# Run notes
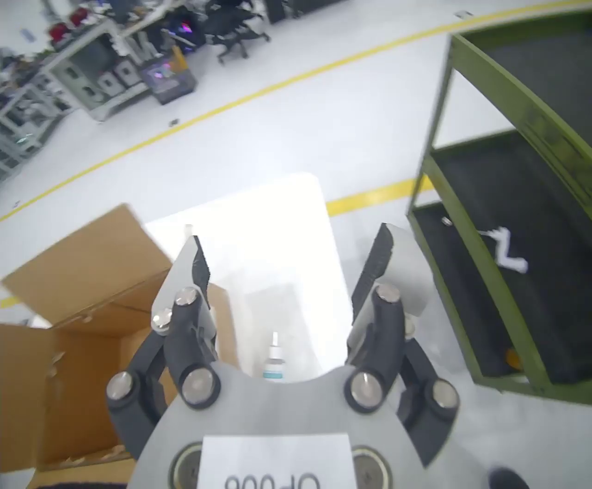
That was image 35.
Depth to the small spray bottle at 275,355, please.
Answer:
Approx. 0.40 metres
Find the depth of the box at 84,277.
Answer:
Approx. 0.36 metres
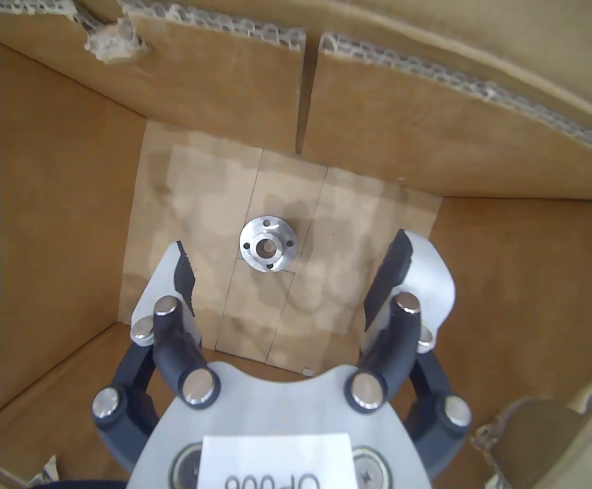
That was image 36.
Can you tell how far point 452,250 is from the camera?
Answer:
Approx. 0.19 metres
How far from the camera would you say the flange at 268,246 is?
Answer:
Approx. 0.22 metres
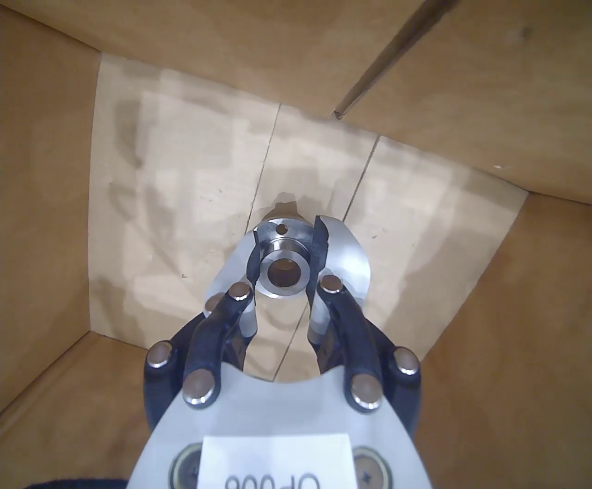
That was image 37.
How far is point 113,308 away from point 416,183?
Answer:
Approx. 0.32 metres
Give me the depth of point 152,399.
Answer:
Approx. 0.06 metres
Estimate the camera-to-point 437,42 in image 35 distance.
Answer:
Approx. 1.61 metres
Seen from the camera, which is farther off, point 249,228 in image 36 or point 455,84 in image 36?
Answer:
Point 249,228 in image 36
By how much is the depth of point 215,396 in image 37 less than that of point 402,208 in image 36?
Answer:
0.15 metres
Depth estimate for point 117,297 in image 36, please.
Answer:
Approx. 0.23 metres
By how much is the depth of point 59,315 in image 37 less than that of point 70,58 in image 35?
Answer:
2.08 metres
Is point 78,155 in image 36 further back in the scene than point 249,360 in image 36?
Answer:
No
